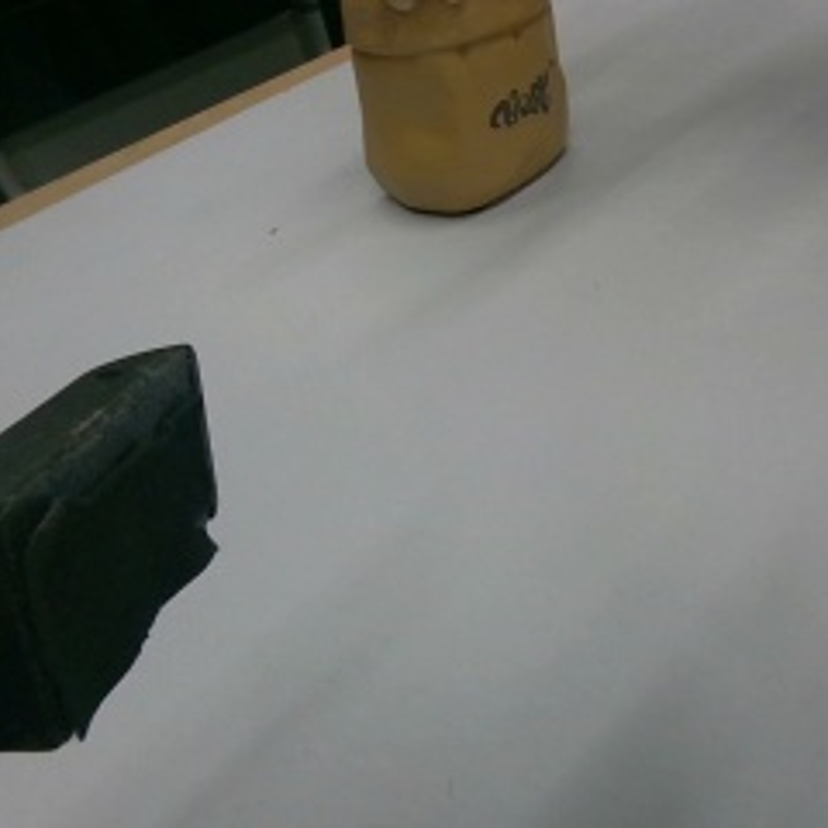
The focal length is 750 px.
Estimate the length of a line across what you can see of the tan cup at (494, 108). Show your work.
True size ~ 8.0 cm
Edges: (360, 108), (567, 108)
Apparent size = 567 - 360 = 207 px
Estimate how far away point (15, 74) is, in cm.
141.7
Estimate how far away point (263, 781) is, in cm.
14.1
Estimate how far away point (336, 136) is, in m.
0.377
